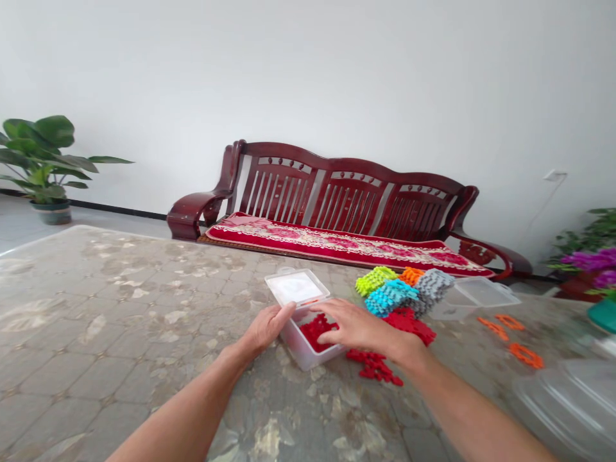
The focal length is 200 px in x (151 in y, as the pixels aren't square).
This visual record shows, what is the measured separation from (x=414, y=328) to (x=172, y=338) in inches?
18.88

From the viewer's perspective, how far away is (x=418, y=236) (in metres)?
1.622

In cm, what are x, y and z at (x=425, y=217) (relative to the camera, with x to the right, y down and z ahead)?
(89.0, -13.2, 157.6)

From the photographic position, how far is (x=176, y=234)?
2.947 ft

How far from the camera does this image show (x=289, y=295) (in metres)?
0.412

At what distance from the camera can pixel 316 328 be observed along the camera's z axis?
38.9 centimetres

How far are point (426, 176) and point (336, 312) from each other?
1474 mm

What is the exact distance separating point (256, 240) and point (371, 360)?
29.26 inches

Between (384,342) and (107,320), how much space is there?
18.63 inches

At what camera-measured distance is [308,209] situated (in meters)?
1.431

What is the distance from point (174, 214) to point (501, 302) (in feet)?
3.827

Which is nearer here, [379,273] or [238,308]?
[238,308]

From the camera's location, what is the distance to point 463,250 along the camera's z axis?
4.838 feet

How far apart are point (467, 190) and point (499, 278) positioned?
77.8cm

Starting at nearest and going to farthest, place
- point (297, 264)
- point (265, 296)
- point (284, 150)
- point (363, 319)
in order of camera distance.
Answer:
point (363, 319), point (265, 296), point (297, 264), point (284, 150)

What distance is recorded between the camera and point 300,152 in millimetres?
1276

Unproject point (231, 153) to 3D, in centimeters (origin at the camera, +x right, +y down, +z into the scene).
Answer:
(-47.1, -62.9, 120.3)

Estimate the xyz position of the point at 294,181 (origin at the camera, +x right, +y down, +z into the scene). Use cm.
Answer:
(-9.6, -44.3, 135.5)

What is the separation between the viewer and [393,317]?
0.463 metres

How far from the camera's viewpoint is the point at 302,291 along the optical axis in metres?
0.435

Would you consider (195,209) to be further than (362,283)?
Yes

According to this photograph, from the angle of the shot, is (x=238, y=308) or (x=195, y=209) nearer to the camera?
(x=238, y=308)

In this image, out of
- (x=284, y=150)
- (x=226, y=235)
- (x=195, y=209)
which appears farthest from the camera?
(x=284, y=150)
